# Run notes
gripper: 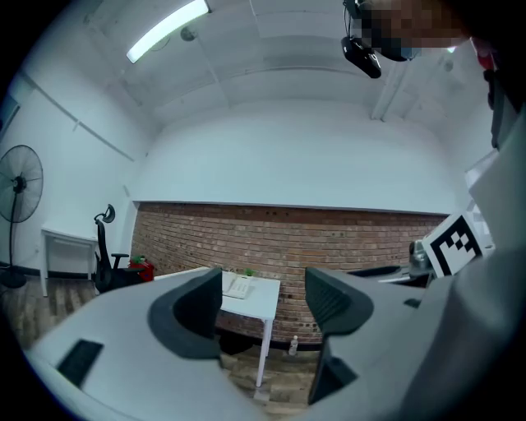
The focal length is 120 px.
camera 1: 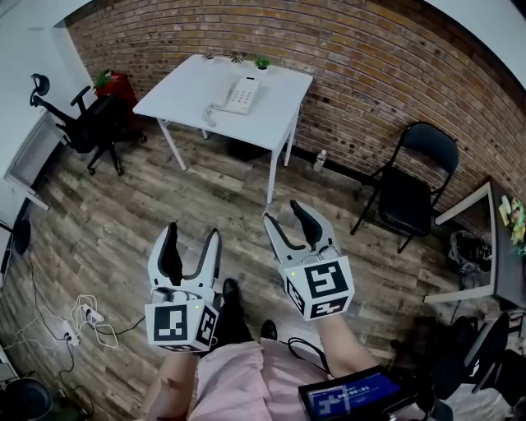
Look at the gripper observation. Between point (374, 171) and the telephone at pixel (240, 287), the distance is 154.0 centimeters.
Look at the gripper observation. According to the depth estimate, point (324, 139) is 114.7 centimeters from the camera.
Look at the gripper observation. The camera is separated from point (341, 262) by 94.1 centimeters.
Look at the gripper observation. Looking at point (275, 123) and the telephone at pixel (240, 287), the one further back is point (275, 123).
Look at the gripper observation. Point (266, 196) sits 108.1 centimeters from the camera.
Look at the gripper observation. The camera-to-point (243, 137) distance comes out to 132.6 centimeters.
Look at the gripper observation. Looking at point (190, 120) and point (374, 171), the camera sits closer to point (374, 171).
